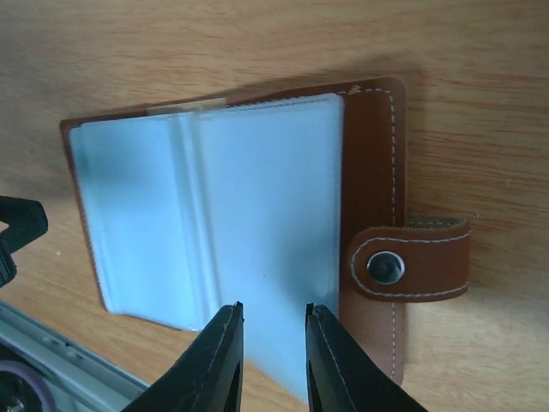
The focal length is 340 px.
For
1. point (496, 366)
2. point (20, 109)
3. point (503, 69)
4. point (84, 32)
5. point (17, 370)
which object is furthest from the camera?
point (17, 370)

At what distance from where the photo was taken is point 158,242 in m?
0.147

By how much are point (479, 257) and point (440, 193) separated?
23 mm

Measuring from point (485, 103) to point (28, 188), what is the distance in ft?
0.760

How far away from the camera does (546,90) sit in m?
0.083

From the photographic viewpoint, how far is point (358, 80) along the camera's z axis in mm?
98

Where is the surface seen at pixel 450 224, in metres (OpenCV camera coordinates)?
(0.050, 0.006, 0.095)

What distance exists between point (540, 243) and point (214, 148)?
0.340 ft

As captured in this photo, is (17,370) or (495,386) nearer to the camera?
(495,386)

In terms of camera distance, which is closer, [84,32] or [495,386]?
[495,386]

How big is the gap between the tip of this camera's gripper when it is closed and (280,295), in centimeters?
1.9

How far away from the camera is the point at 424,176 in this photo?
3.98 inches

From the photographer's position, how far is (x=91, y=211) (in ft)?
0.530

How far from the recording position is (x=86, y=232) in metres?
0.173

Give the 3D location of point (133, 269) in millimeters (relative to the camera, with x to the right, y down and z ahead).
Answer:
(-66, 31, 159)

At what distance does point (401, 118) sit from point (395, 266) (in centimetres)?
4.1

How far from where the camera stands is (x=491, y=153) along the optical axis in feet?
0.302

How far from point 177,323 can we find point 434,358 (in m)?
0.107

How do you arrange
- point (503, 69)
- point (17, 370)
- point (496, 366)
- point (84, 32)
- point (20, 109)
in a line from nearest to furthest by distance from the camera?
point (503, 69) → point (496, 366) → point (84, 32) → point (20, 109) → point (17, 370)

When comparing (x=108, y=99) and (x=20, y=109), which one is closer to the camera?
(x=108, y=99)

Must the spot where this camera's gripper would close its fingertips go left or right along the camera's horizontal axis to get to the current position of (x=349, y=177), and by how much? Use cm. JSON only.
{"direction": "right", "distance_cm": 2.2}

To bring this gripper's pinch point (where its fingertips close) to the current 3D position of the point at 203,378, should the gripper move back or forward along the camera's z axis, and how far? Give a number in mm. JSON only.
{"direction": "back", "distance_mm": 38}

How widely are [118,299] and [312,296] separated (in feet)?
0.365

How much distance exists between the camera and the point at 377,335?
111 mm

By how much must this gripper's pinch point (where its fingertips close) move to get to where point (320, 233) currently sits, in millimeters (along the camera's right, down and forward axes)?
(14, -25, 6)

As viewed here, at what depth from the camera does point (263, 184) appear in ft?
0.361

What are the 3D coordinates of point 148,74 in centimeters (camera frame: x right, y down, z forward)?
(-5.0, -5.3, 13.7)
